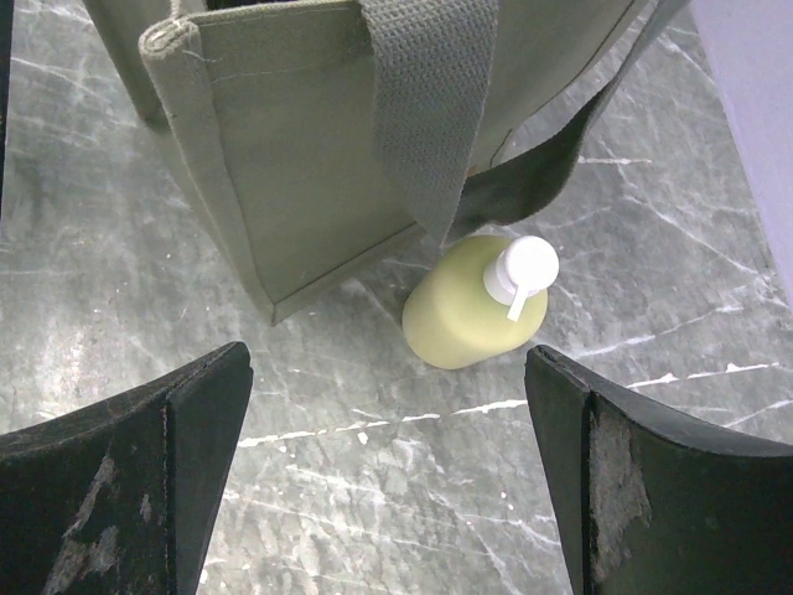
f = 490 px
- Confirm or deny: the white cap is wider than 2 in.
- no
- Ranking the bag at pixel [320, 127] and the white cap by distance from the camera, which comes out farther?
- In terms of distance to the camera, between the bag at pixel [320, 127] and the white cap the larger belongs to the white cap.
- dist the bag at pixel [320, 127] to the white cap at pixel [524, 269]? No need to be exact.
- The distance of the bag at pixel [320, 127] from the white cap at pixel [524, 269] is about 5 in.
